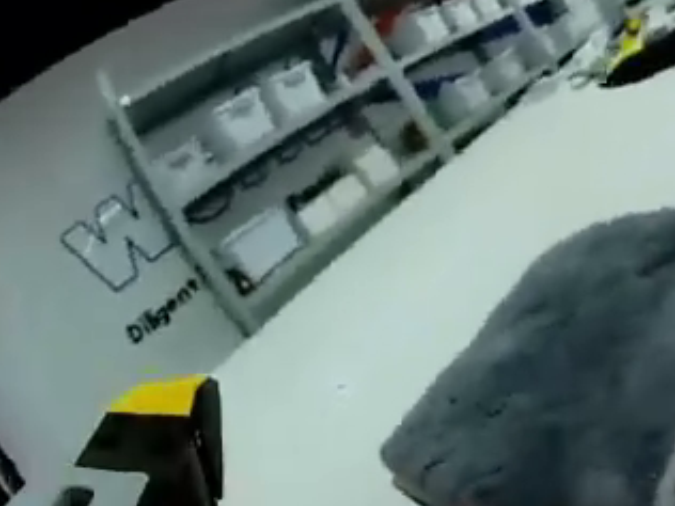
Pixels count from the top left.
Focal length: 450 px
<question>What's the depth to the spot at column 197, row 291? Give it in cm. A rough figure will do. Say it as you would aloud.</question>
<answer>two hundred sixty-five centimetres</answer>
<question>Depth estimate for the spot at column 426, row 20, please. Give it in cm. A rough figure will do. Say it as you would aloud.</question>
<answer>two hundred seventy-seven centimetres</answer>
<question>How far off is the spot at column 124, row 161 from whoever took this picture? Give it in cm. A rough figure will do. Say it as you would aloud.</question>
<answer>two hundred fifty-seven centimetres</answer>
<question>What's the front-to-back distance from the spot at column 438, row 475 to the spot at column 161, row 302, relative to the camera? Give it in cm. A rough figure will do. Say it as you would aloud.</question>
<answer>two hundred forty centimetres</answer>
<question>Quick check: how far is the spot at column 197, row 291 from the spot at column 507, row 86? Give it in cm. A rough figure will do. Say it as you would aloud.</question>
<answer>two hundred sixty-four centimetres</answer>
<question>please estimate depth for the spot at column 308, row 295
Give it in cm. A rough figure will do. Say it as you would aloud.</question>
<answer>one hundred centimetres</answer>
